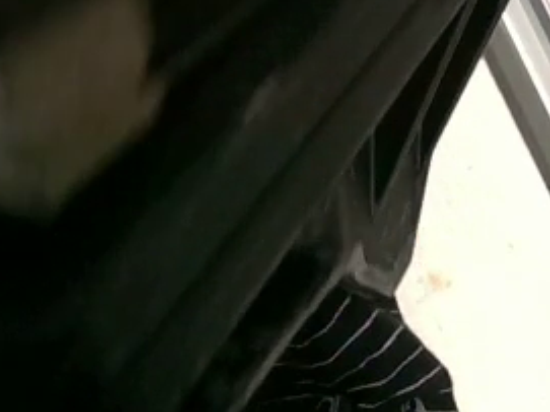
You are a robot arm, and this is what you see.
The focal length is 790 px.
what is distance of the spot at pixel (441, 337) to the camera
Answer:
8 inches
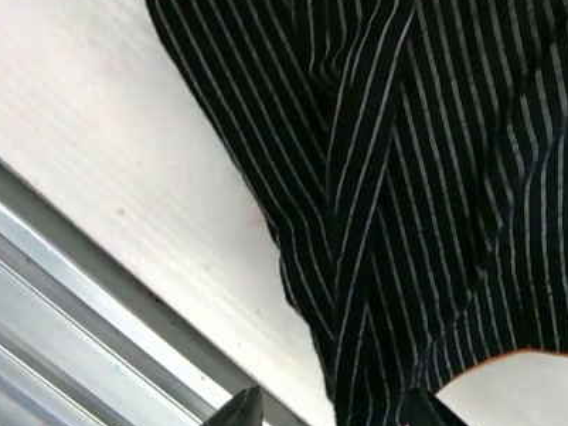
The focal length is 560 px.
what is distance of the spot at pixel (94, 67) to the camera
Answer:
7 inches
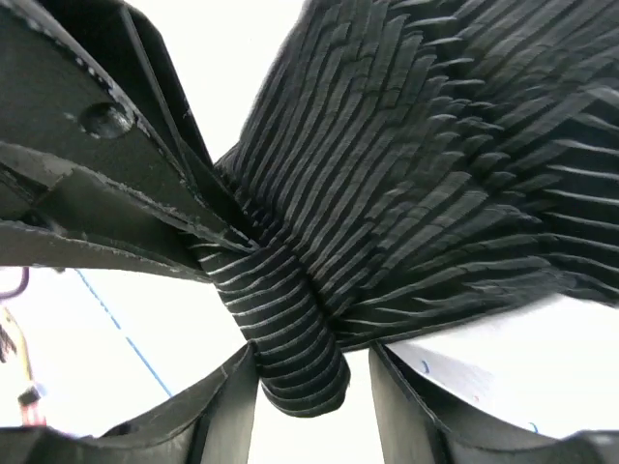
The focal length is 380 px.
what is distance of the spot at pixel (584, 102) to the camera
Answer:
3 inches
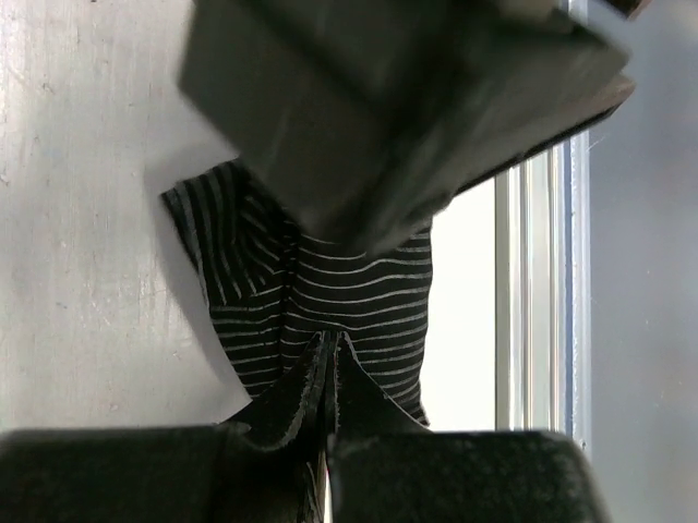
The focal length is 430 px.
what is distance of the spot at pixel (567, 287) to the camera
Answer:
11 inches
